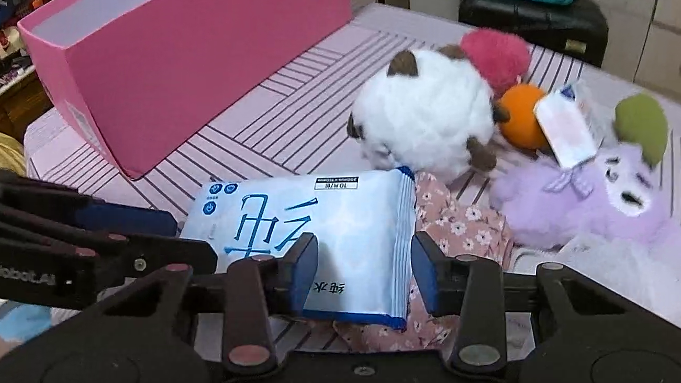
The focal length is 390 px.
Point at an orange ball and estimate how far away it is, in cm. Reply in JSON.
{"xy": [521, 131], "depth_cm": 21.9}
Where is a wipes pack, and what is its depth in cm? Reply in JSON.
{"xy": [361, 216], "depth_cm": 16.2}
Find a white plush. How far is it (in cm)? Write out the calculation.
Location: (420, 121)
Endpoints: (355, 100), (493, 125)
Size in pixels = √((493 - 355)² + (125 - 100)²) = 140 px
Actual size ≈ 7.5 cm
Distance = focal length · actual size / size in pixels = 390 · 7.5 / 140 = 20.9 cm
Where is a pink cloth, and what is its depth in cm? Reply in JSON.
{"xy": [475, 230], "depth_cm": 15.3}
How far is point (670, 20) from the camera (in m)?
0.727
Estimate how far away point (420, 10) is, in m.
1.083
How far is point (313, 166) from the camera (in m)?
0.247
